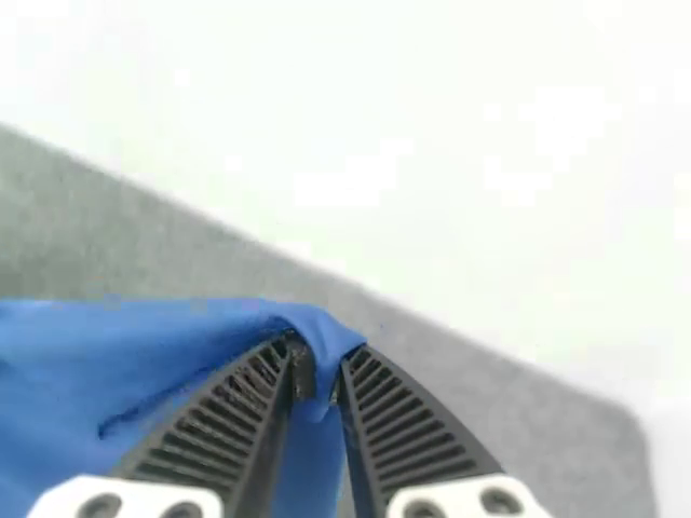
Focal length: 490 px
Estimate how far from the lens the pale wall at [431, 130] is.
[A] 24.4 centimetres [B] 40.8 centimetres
[B]
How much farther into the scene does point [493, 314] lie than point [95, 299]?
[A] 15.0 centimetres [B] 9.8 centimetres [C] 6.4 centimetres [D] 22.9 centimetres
[A]
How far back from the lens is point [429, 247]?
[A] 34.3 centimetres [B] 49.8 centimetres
[B]
